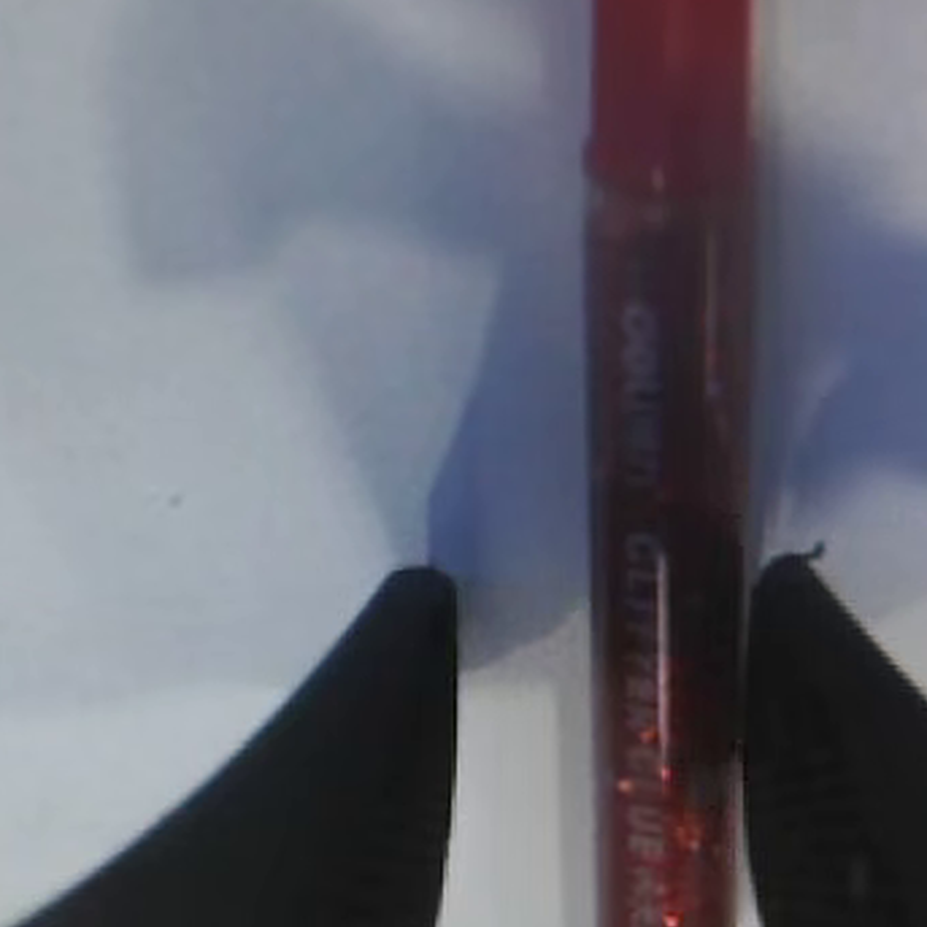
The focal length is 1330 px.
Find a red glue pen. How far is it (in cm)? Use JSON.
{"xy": [666, 247], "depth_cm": 10.2}
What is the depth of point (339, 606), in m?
0.125
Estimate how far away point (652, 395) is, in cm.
10.6
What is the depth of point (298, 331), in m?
0.115
